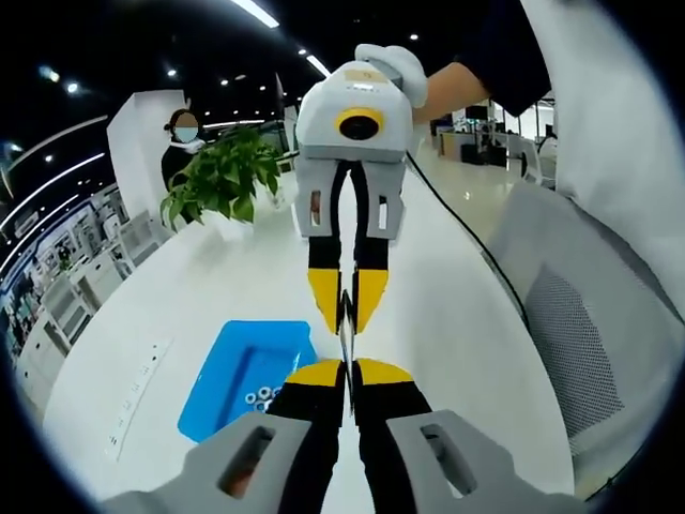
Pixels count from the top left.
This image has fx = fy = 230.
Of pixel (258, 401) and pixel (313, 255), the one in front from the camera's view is pixel (313, 255).
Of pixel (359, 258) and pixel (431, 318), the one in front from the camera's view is pixel (359, 258).
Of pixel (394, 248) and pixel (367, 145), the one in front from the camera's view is pixel (367, 145).
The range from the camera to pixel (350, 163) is 0.164 meters.
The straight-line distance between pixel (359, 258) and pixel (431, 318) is 0.185 meters.
